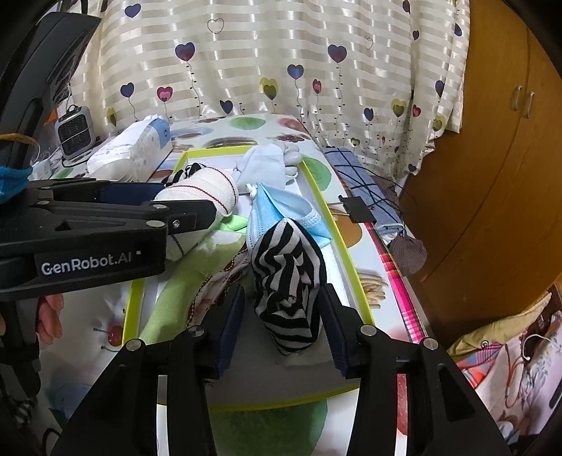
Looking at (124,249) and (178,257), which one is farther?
(178,257)

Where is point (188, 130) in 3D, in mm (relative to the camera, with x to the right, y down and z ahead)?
(-204, -235, 414)

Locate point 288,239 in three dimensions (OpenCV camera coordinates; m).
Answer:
(0.005, 0.002, 0.121)

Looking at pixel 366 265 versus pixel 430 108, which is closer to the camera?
pixel 366 265

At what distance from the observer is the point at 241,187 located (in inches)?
8.49

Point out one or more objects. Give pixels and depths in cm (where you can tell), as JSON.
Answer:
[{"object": "black binder clip", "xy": [358, 207], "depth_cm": 24.7}, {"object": "light green cloth", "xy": [176, 291], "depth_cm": 12.1}, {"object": "small grey heater", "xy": [74, 133]}]

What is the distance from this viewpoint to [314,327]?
10.8 centimetres

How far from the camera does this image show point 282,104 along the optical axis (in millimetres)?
575

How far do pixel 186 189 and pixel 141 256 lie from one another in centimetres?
8.6

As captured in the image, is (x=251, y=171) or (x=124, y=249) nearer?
(x=124, y=249)

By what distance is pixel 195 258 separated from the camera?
0.141 m

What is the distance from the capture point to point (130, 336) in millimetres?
102

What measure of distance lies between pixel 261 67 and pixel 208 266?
0.617 metres

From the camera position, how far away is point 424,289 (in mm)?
824

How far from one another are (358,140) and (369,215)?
0.598 meters

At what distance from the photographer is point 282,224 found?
124mm

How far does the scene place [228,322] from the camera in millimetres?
85

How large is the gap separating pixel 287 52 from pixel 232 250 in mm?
594
